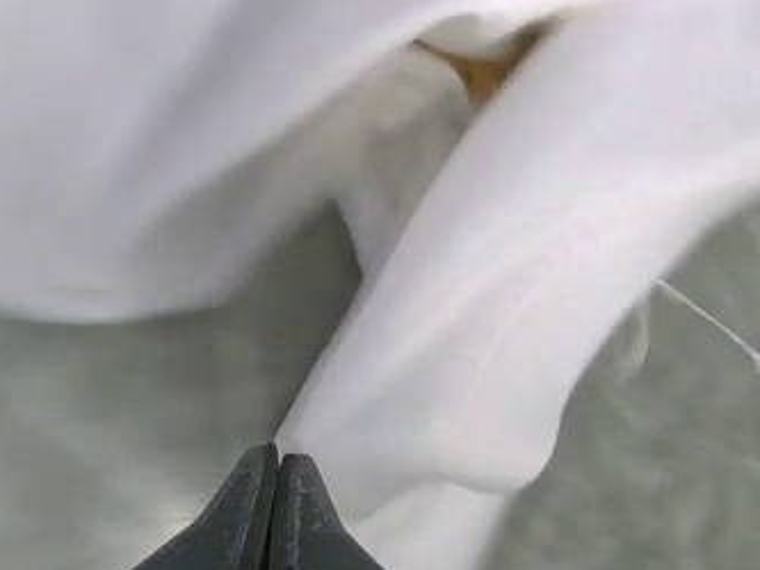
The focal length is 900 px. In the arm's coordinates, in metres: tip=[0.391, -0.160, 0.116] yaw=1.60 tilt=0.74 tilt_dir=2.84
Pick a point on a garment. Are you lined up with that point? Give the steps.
Garment: pixel (35, 49)
Spot straight below the gripper: (195, 363)
Error right in the picture ~ -0.038 m
Error up in the picture ~ 0.080 m
Picture right, in the arm's axes = (cos(yaw), sin(yaw)) = (cos(1.60), sin(1.60)) = (-0.029, 1.000)
Picture up, in the arm's axes = (-sin(yaw), cos(yaw)) = (-1.000, -0.029)
Move = error right * picture right + error up * picture up = -0.038 * (-0.029, 1.000) + 0.080 * (-1.000, -0.029) = (-0.079, -0.040) m
New position = tip + move = (0.391, -0.160) + (-0.079, -0.040) = (0.312, -0.200) m
Length of the move = sqrt((-0.079)**2 + (-0.040)**2) = 0.089 m
Lined up (within 0.02 m)? 0.089 >= 0.02, so no
